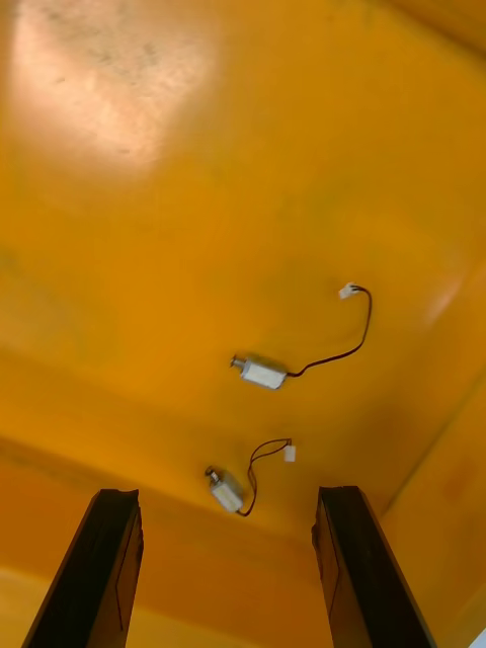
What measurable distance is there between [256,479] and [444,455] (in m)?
0.106

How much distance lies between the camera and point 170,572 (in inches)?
7.77

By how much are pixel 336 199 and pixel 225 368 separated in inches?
3.96

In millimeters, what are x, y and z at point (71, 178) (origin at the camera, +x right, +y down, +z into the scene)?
(-74, -62, 181)

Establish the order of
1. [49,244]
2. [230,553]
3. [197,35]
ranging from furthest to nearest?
[230,553]
[49,244]
[197,35]

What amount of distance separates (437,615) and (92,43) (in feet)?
0.987

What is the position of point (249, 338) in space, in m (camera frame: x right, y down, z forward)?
(0.008, 0.013, 0.206)

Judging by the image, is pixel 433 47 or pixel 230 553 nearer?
pixel 433 47

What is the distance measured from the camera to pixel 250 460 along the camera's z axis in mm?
228

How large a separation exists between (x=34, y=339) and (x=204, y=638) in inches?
6.48

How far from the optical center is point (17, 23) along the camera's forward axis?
6.36 inches

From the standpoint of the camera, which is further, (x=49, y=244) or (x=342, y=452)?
(x=342, y=452)

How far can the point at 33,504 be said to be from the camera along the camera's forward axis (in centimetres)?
19.9

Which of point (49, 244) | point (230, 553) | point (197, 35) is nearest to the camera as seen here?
point (197, 35)

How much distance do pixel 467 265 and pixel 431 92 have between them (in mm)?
82

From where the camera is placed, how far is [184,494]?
23.5 centimetres

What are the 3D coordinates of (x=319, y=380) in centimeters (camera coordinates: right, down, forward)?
(4.6, 3.5, 21.4)

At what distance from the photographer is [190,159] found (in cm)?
17.9

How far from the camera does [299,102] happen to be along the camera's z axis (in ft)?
0.569

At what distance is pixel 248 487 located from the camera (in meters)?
0.235

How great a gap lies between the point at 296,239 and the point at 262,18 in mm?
93

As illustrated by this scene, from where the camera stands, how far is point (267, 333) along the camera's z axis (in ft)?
0.675
